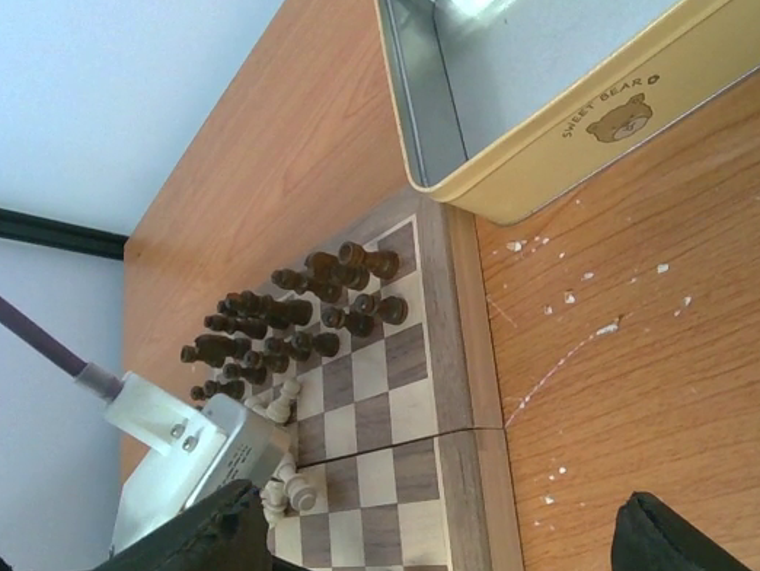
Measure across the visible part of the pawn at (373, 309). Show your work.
Real size ≈ 2.8 cm
Opposite edges: (352, 308), (406, 311)
Size in the image = √((406 − 352)² + (311 − 308)²) = 54 px
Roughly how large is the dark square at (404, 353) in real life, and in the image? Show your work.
Real size ≈ 2.8 cm
Opposite edges: (402, 331), (408, 383)
Size in the image = √((408 − 402)² + (383 − 331)²) = 52 px
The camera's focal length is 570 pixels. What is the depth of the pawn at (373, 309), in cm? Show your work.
Distance = focal length × real size ÷ size in the image = 570 × 2.8 ÷ 54 = 29.6 cm
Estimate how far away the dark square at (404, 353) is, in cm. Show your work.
Distance = focal length × real size ÷ size in the image = 570 × 2.8 ÷ 52 = 30.7 cm
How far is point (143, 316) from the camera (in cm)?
70.4
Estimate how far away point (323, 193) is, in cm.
43.6
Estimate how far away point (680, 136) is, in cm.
23.7
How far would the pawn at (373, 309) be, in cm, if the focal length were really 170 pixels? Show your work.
Distance = focal length × real size ÷ size in the image = 170 × 2.8 ÷ 54 = 8.8 cm
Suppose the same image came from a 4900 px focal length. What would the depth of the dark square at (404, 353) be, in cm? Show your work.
Distance = focal length × real size ÷ size in the image = 4900 × 2.8 ÷ 52 = 263.8 cm
